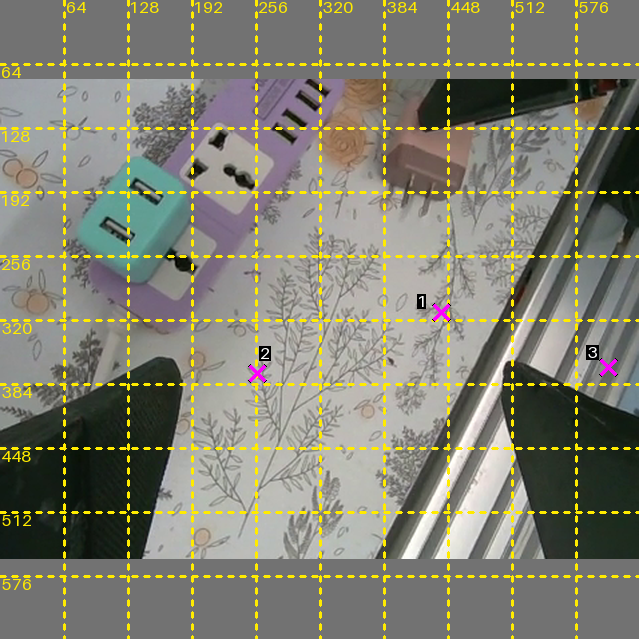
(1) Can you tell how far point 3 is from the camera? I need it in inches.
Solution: That's 13.1 in.
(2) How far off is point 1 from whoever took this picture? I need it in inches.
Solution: The depth is 12.1 in.
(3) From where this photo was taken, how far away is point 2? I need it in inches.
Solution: I'd say 11.0 in.
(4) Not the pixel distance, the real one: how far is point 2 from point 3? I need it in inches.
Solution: ~9.0 in
